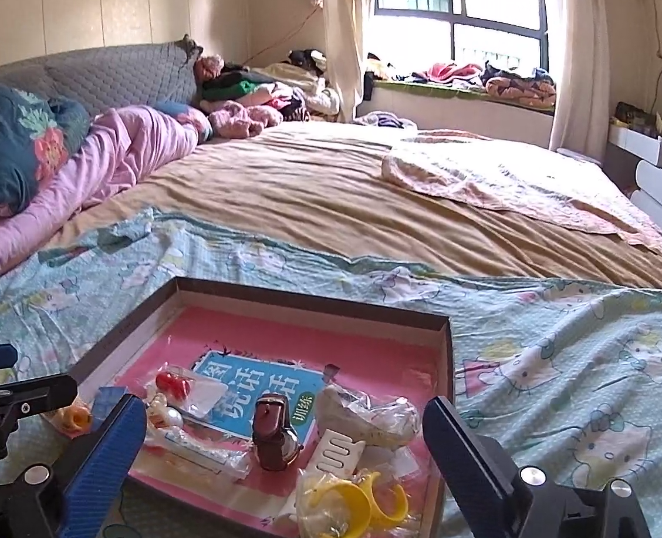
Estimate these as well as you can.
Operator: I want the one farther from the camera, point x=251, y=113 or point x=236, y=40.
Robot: point x=236, y=40
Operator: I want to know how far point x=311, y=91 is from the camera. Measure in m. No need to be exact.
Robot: approximately 2.2m
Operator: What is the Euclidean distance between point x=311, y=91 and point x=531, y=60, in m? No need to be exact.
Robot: approximately 2.1m
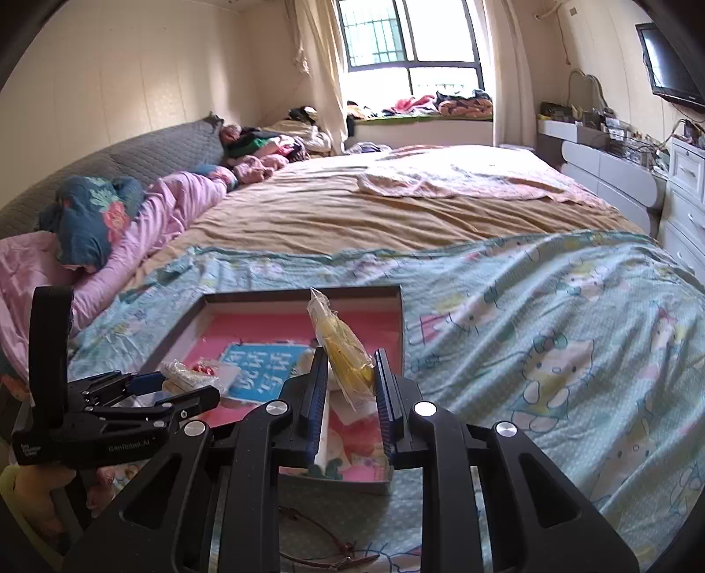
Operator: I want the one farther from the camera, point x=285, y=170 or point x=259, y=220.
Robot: point x=285, y=170
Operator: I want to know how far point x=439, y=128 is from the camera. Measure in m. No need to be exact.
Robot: approximately 2.2m
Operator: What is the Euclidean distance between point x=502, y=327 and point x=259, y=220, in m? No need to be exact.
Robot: approximately 0.7m
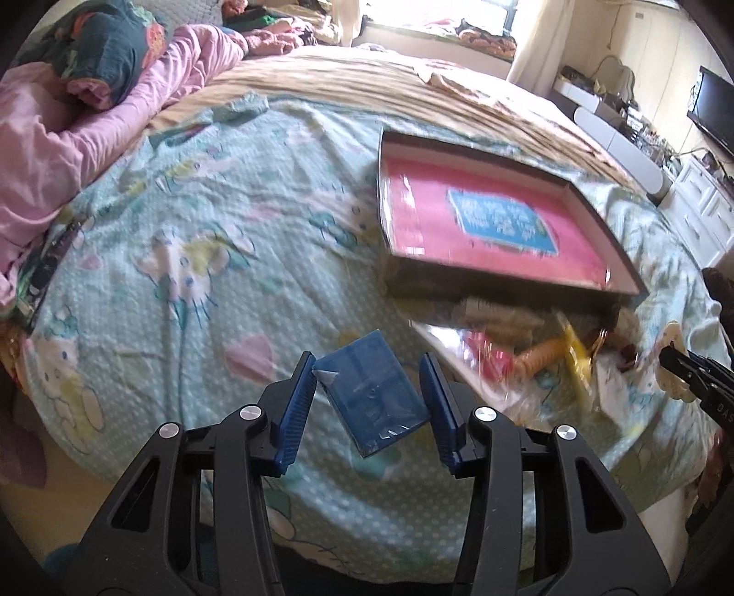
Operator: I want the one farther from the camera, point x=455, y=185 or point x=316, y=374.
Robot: point x=455, y=185
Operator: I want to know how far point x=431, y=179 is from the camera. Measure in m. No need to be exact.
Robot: approximately 0.3m
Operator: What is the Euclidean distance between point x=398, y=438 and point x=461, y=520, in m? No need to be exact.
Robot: approximately 0.1m
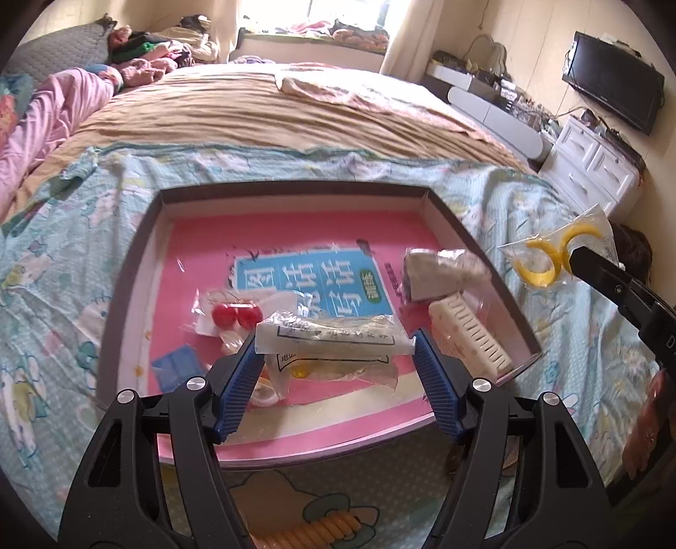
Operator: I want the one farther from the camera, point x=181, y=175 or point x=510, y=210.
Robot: point x=510, y=210
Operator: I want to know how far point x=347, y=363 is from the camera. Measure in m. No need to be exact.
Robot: approximately 0.1m
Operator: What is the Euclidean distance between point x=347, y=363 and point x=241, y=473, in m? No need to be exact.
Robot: approximately 0.1m
